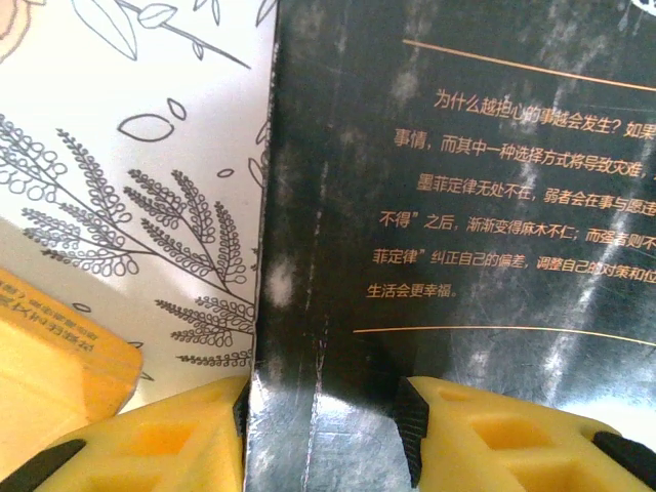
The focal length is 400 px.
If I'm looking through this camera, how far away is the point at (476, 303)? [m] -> 0.087 m.
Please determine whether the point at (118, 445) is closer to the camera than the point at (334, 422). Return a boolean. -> True
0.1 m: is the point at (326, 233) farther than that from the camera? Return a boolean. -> False
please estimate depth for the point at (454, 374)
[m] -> 0.093 m.
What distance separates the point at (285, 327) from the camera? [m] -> 0.081 m.
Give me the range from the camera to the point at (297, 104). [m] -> 0.069 m.
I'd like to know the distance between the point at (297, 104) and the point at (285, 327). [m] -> 0.043 m.
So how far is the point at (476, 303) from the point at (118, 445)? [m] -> 0.072 m.
